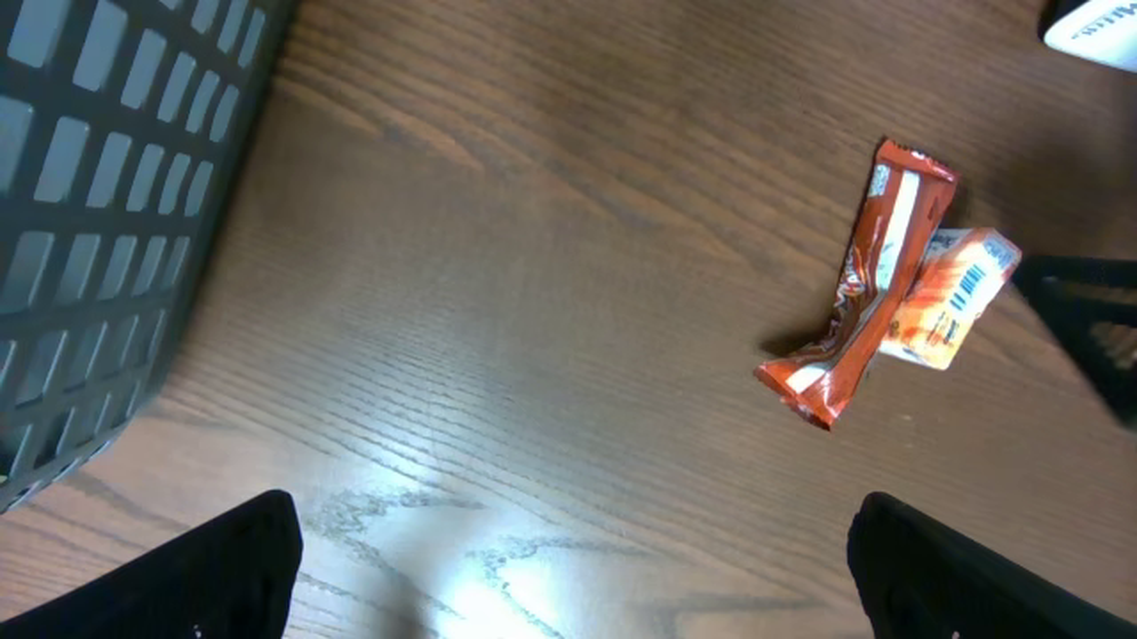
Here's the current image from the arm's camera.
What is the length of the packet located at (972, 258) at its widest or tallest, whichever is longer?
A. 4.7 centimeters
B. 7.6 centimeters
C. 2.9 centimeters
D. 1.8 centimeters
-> B
